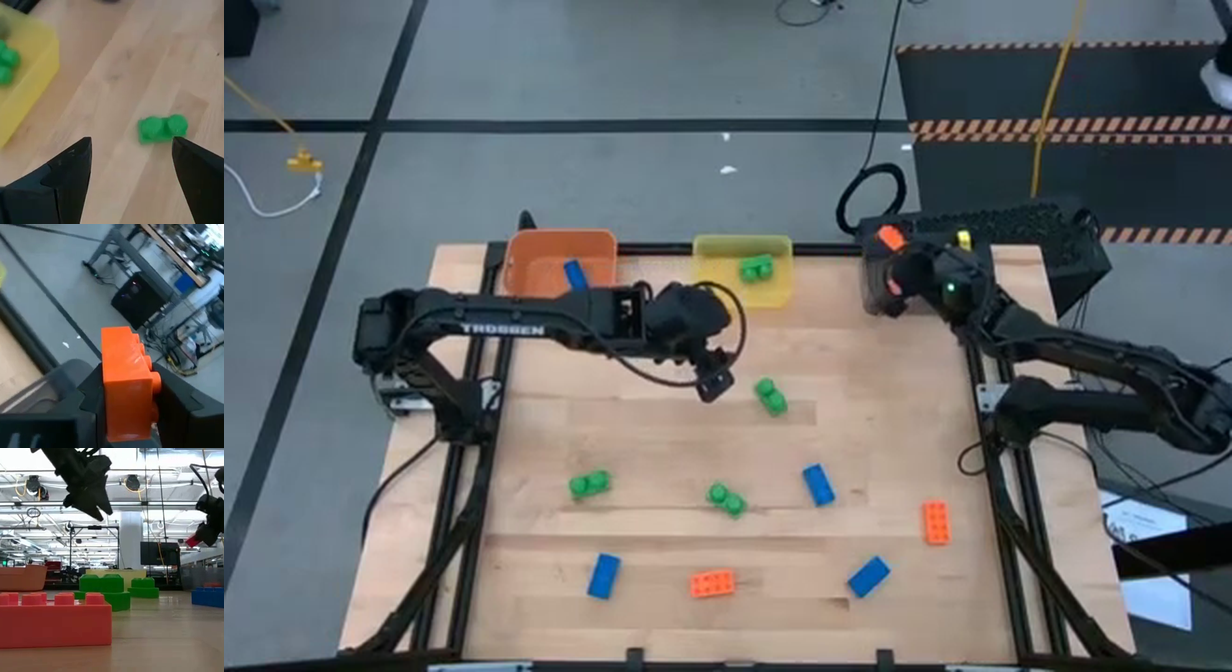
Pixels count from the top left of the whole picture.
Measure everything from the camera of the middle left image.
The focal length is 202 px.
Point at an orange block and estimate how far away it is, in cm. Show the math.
Location: (125, 379)
Edges: (104, 385), (161, 382)
Size in pixels = sqrt((161 - 104)**2 + (385 - 382)**2) = 57 px
Real size ~ 2.3 cm
Depth = focal length * real size / size in pixels = 202 * 2.3 / 57 = 8.2 cm
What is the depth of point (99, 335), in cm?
183.4
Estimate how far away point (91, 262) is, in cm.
250.5
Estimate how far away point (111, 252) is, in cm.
259.4
